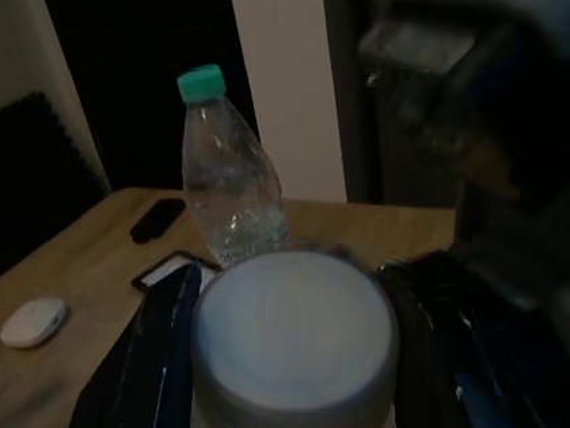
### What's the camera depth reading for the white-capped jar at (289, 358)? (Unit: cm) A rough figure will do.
approx. 9 cm

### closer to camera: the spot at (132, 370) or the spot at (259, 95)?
the spot at (132, 370)

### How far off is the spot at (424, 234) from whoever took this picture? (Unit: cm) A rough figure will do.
approx. 53 cm

